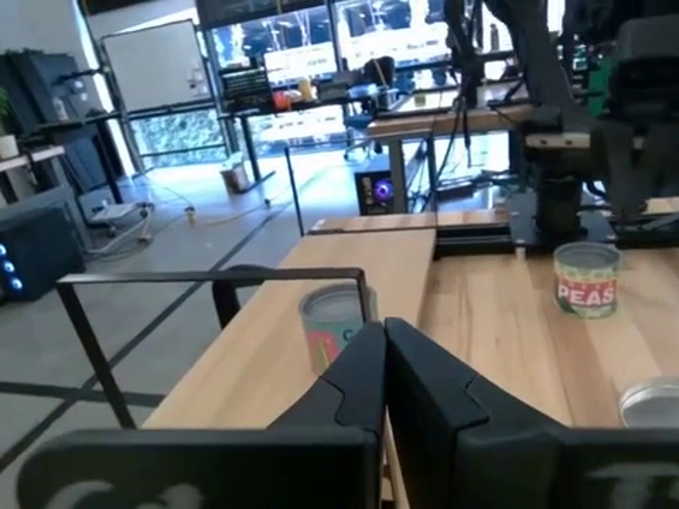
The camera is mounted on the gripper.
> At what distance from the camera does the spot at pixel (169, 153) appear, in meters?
Roughly 4.16 meters.
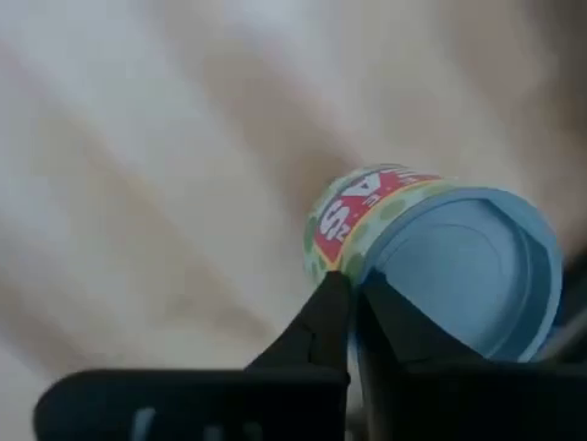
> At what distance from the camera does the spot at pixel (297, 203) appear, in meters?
Roughly 0.18 meters.
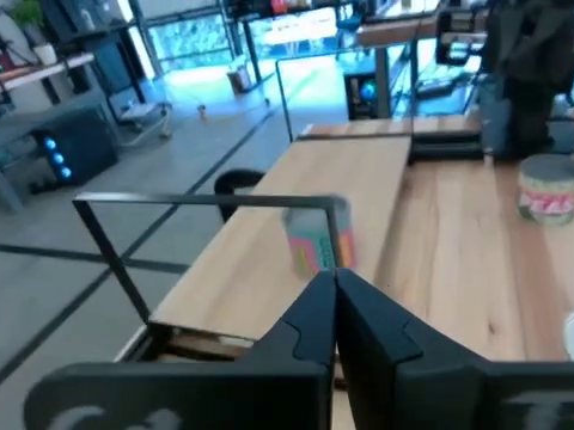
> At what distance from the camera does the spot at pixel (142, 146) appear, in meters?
Roughly 3.33 meters.
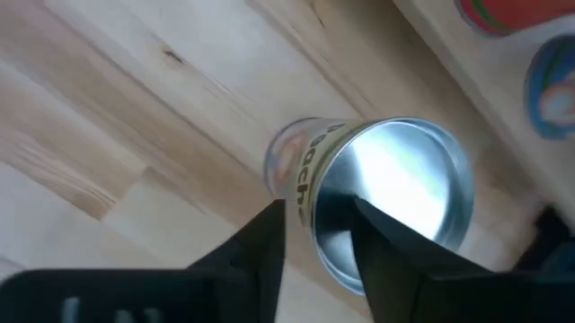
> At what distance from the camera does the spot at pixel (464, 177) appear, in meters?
Roughly 0.11 meters.
